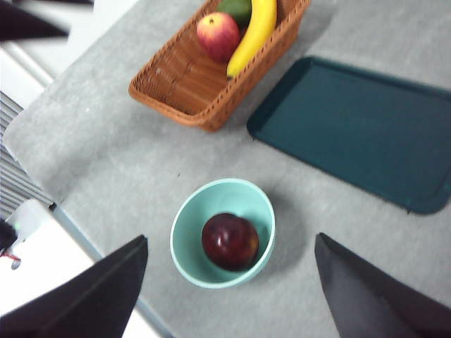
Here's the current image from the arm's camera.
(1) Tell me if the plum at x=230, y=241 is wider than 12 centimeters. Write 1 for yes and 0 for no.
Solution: 0
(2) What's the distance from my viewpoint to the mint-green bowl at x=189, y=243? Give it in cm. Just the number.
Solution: 36.2
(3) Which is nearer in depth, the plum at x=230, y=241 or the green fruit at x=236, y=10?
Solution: plum
